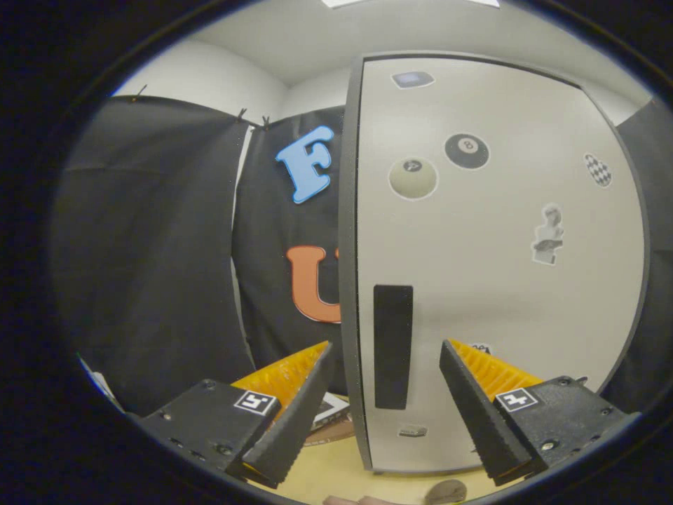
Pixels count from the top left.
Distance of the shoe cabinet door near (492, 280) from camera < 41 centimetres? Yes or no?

Yes.

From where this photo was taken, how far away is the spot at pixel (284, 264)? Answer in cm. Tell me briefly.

Maybe 83.6 centimetres.

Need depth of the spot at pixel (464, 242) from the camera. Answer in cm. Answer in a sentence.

The camera is 19.5 centimetres from the spot at pixel (464, 242).

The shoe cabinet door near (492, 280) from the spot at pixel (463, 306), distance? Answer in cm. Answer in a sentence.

My estimate is 4.2 centimetres.

